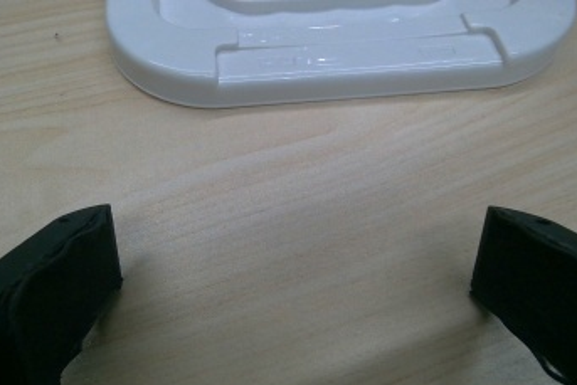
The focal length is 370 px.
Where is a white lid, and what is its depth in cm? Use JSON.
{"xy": [345, 51], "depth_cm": 11.9}
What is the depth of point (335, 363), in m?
0.09
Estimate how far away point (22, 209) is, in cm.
10.7
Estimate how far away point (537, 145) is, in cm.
11.6
